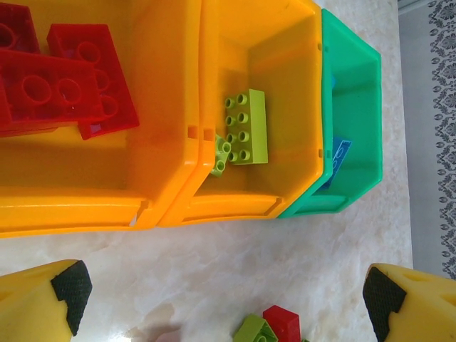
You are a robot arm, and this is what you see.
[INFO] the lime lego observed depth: 9.5 inches.
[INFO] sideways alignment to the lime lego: Right 0.7 inches.
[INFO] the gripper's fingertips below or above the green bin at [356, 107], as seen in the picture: Below.
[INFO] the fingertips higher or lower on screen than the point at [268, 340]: Higher.
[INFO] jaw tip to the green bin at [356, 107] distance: 11.4 inches.
